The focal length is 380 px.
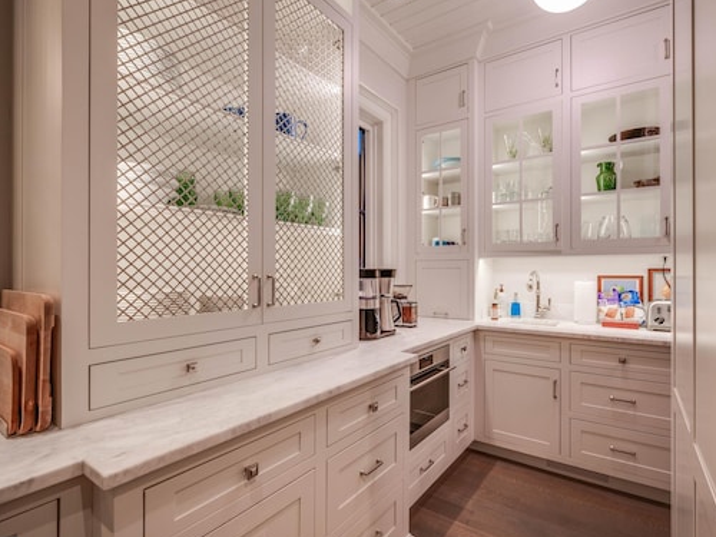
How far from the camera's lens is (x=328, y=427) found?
4.24 feet

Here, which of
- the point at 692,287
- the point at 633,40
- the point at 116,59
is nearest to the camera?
the point at 692,287

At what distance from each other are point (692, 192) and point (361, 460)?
4.30 ft

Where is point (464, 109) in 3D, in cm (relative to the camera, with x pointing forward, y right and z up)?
(287, 83, 123)

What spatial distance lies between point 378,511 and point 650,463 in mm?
1673

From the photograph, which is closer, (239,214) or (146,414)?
(146,414)

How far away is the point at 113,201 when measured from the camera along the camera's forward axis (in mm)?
1059

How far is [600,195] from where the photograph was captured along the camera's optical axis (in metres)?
2.46

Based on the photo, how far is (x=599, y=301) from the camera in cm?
264

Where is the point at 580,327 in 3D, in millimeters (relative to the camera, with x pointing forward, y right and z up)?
(2494, 1519, -399)

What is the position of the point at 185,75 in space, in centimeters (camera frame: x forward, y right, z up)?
(122, -54, 61)

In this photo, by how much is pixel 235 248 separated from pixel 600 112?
2.62 m

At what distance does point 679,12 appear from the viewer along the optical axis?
0.99 meters

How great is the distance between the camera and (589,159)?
2559 millimetres

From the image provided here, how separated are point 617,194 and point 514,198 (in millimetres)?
661

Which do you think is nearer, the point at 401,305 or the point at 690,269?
the point at 690,269

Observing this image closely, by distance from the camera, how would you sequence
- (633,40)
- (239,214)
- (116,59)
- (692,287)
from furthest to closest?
(633,40) → (239,214) → (116,59) → (692,287)

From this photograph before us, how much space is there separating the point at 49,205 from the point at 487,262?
2.78 meters

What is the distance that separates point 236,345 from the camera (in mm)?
1350

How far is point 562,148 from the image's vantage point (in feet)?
8.40

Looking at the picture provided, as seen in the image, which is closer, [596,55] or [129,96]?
[129,96]

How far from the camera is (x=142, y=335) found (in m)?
1.11

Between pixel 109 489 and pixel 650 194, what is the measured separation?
3.00m
